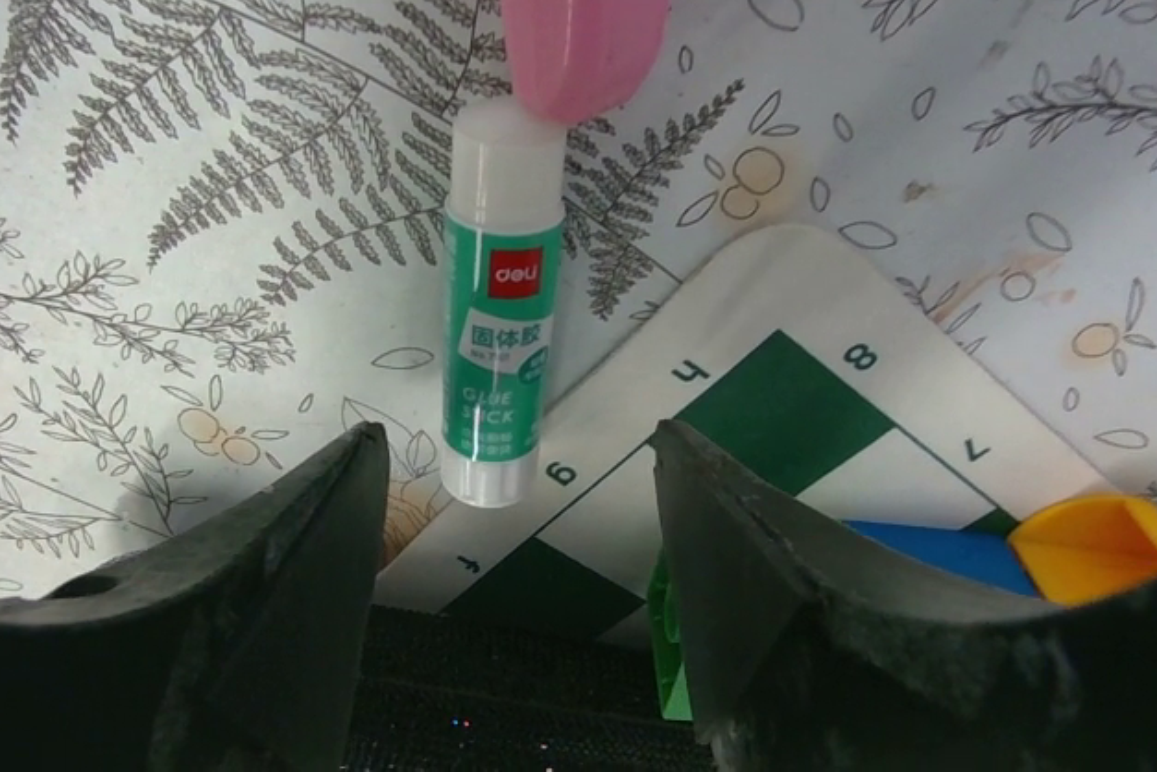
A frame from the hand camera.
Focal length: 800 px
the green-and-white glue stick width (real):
2 centimeters.
